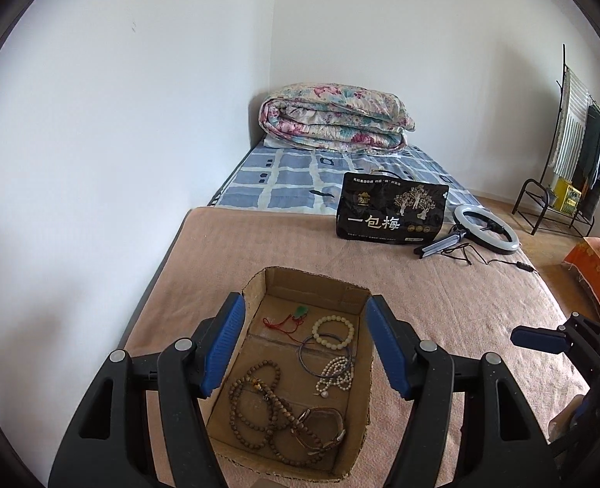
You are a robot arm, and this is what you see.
Operator: Need the camera-distance difference: the surface at 339,181 minus the surface at 213,423.
A: 0.548 m
B: 0.290 m
Robot: A
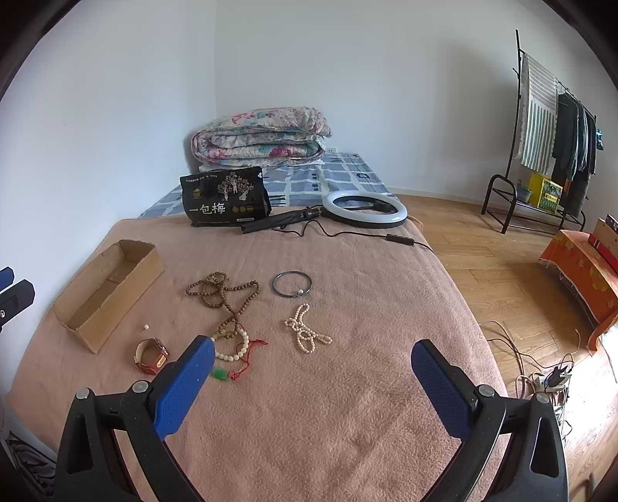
Operator: Need the camera-distance difference: the surface at 501,217 minus the surface at 262,148.
A: 0.191 m
B: 0.360 m
Robot: B
